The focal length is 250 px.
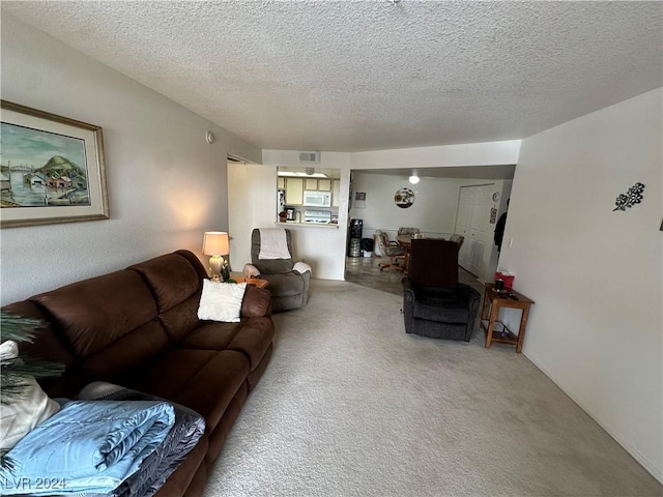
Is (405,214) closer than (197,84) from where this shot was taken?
No

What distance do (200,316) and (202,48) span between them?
6.25 feet

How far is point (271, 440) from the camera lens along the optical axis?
1617 mm

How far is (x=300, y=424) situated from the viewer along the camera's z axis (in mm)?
1749

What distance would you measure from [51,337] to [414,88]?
2.63 meters

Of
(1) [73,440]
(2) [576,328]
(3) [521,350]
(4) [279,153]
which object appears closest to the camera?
(1) [73,440]

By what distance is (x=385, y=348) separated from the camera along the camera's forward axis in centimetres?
272

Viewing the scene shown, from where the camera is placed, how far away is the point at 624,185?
6.07ft

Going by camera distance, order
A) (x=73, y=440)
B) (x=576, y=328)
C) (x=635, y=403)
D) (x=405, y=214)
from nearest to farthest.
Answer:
(x=73, y=440), (x=635, y=403), (x=576, y=328), (x=405, y=214)

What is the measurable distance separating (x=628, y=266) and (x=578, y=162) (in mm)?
1011

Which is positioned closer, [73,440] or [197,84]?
[73,440]

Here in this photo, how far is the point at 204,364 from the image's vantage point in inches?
63.2

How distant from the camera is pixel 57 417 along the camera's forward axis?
35.3 inches

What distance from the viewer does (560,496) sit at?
138 centimetres

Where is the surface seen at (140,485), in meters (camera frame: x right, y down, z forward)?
(-0.68, 0.84, 0.90)

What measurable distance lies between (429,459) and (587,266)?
6.41ft

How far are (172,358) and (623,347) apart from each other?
306cm

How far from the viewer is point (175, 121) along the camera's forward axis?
2422mm

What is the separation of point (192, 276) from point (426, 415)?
219cm

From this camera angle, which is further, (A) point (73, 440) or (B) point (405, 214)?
(B) point (405, 214)

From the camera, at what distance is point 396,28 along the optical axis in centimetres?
124

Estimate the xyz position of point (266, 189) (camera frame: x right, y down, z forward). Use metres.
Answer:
(-1.21, -1.10, 4.77)

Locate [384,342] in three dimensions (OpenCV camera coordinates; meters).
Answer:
(0.59, 1.05, 2.84)
